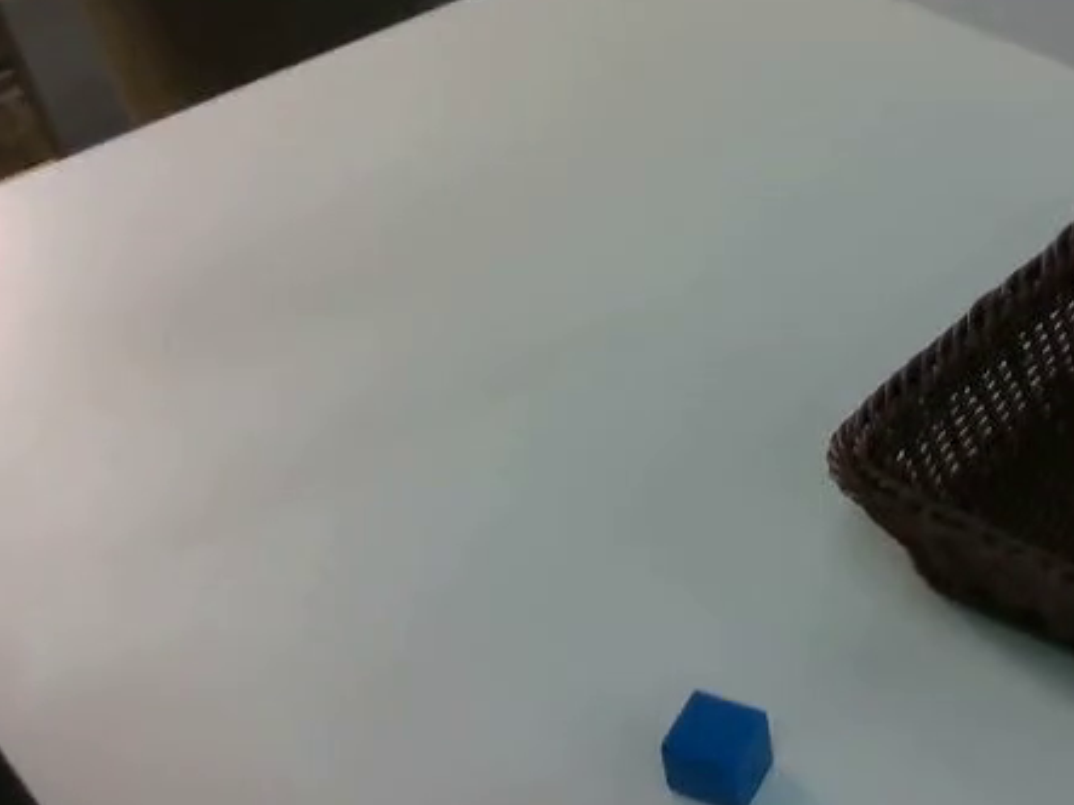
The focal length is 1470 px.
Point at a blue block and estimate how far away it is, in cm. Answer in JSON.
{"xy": [716, 750], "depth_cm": 50.8}
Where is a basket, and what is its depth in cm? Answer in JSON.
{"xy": [1048, 474], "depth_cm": 62.5}
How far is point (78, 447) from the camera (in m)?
0.683
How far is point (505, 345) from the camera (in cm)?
72.5
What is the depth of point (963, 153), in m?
0.831
